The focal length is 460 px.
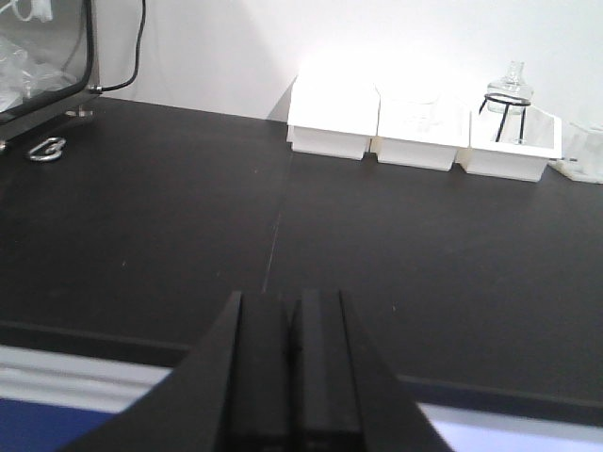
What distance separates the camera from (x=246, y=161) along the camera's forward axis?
2.533 ft

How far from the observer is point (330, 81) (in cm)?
100.2

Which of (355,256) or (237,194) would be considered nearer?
(355,256)

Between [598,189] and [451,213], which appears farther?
[598,189]

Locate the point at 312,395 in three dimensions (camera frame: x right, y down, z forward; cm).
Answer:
(0.4, 3.2, 8.0)

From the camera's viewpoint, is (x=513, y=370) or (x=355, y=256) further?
(x=355, y=256)

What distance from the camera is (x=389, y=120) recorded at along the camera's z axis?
82.6cm

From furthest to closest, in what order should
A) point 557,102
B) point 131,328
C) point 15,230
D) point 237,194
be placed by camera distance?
point 557,102, point 237,194, point 15,230, point 131,328

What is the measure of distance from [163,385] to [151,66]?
1.03m

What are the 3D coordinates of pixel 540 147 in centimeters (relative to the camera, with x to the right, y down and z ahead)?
(45.2, -10.8, 84.7)

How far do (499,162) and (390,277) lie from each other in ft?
1.50

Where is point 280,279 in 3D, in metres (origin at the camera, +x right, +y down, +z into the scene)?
(-0.010, 0.073, 0.467)

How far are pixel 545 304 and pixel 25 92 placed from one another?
0.76 metres

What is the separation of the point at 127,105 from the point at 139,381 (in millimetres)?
736

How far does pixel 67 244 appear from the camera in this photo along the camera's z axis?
483mm

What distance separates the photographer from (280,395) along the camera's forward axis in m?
0.08

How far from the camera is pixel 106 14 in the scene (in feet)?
3.17

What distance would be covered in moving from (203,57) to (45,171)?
0.47 meters

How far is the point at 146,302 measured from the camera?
411mm

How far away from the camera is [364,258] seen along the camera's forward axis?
20.61 inches

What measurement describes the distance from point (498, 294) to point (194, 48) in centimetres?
78.1

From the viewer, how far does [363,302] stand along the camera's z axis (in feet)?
1.47

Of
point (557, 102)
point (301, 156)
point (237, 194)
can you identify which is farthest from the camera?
point (557, 102)
